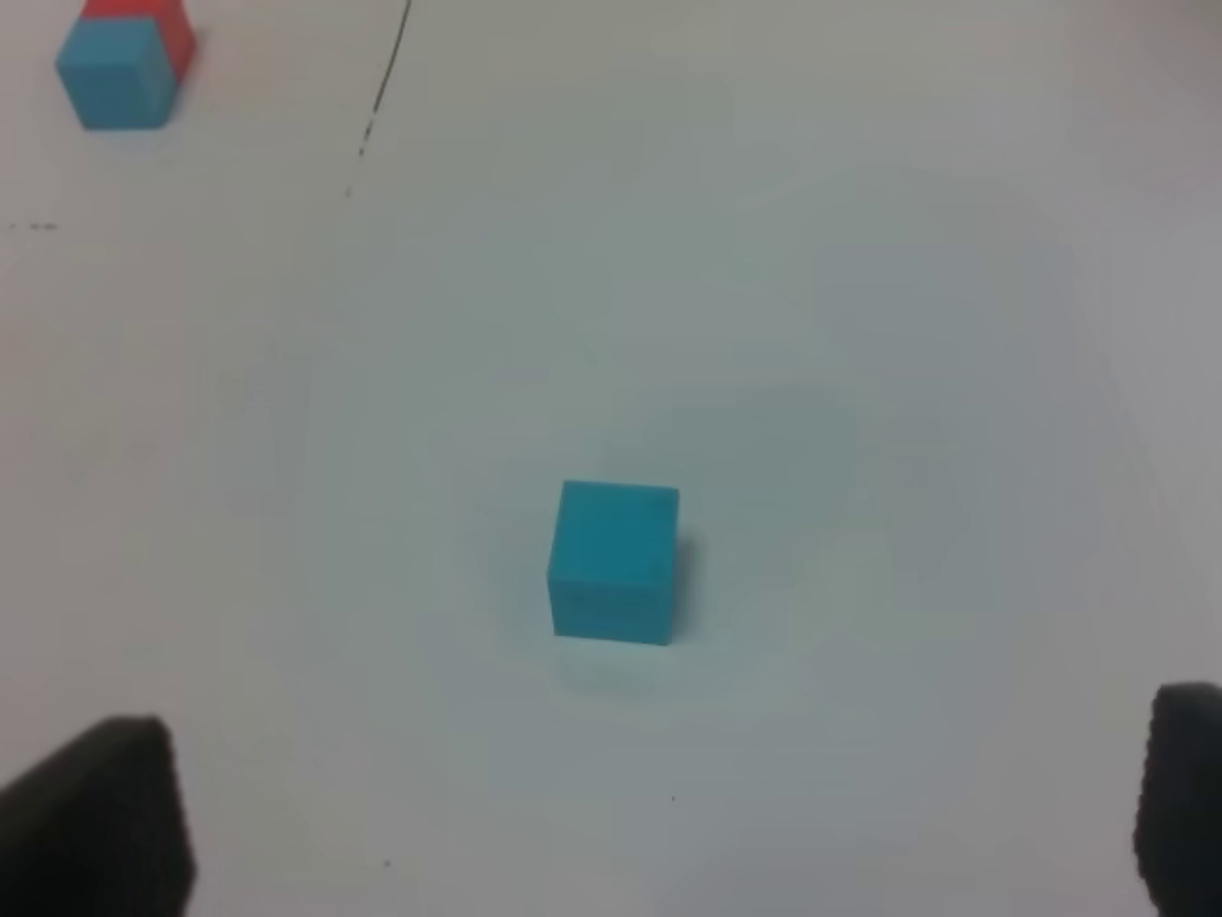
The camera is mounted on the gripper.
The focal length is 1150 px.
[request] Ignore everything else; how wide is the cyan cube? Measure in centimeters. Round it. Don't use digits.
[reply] Four centimetres
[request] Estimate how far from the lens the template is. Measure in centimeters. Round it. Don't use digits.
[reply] Fifty-nine centimetres
